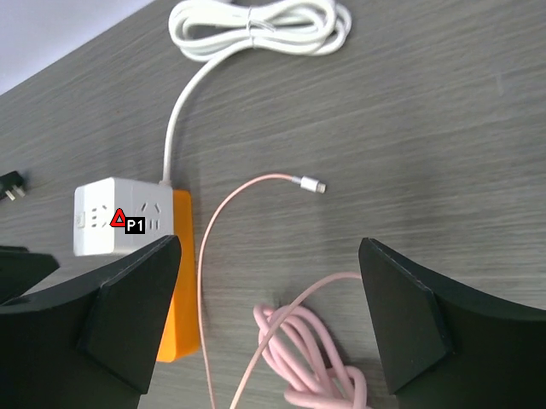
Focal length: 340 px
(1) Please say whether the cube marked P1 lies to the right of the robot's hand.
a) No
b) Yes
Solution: a
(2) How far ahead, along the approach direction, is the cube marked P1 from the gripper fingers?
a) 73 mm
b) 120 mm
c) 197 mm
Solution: a
